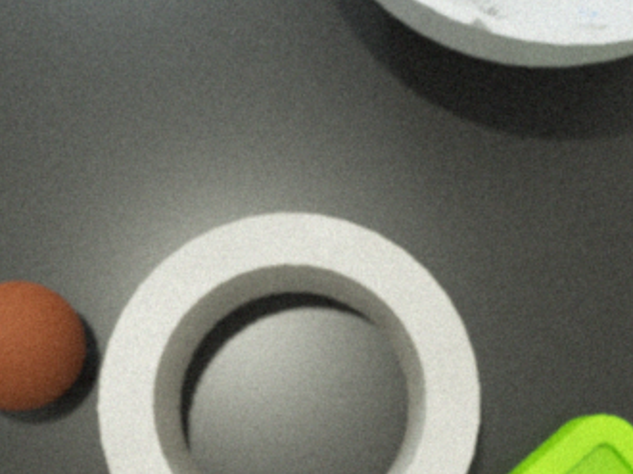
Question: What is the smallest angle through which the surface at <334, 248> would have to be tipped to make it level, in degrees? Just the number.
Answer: 0

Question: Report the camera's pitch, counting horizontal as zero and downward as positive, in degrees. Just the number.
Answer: 77

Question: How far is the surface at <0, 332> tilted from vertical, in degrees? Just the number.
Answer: 83

